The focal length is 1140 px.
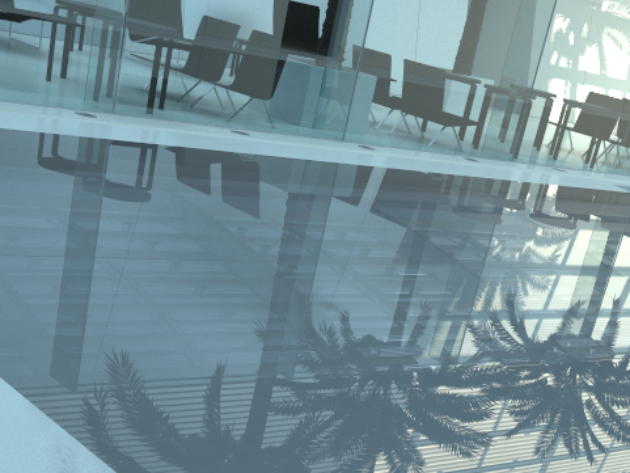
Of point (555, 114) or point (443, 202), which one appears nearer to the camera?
point (443, 202)

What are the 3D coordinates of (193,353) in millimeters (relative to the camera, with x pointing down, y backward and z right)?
(481, -4789, -509)

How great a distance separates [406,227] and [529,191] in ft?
13.3

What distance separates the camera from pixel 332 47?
1231 centimetres

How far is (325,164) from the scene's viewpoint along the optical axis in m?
11.1

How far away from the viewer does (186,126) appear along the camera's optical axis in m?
11.2

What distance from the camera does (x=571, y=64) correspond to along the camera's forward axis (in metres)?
14.8

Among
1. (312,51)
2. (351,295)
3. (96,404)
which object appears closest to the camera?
(96,404)

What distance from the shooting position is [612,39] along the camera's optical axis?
49.7 feet

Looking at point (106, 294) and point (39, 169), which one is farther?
point (39, 169)

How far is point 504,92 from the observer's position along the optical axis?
46.5 ft

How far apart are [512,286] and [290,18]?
203 inches

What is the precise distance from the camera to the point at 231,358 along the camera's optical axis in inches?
190

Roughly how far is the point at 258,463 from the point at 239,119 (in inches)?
325

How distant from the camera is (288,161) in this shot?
10.8 m

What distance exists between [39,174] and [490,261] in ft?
10.2

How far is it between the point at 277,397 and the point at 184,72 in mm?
7180

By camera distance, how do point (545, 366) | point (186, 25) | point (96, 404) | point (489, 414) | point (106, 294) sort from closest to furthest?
point (96, 404) → point (489, 414) → point (106, 294) → point (545, 366) → point (186, 25)

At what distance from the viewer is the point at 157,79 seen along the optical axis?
1109 cm

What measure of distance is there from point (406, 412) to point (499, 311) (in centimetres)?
228

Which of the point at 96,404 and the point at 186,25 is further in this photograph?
the point at 186,25

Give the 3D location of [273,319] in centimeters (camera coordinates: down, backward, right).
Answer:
(39, -556, -20)

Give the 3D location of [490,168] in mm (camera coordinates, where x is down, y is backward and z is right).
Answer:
(-752, -13642, 2022)
